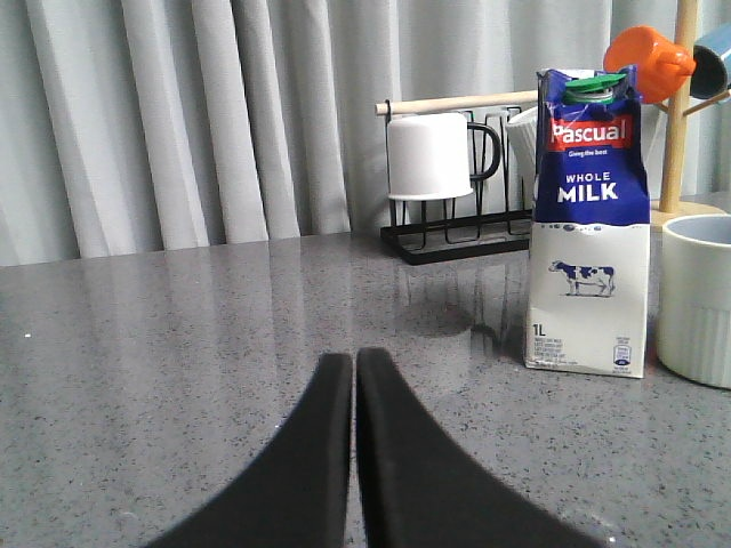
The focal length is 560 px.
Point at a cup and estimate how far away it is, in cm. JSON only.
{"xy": [697, 300], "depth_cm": 35.6}
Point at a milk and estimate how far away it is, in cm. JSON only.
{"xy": [588, 228], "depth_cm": 35.6}
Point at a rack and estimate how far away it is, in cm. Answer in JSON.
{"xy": [458, 235], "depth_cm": 71.0}
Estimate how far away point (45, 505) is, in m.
0.297
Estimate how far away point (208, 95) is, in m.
0.728
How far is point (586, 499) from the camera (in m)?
0.278
